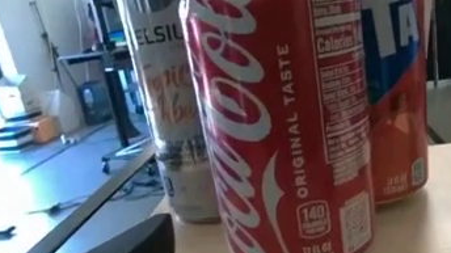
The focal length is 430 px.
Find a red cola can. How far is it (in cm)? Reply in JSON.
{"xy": [270, 3], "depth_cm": 13.0}
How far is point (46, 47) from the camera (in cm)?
507.5
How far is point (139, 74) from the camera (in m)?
0.21
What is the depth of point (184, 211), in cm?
23.0
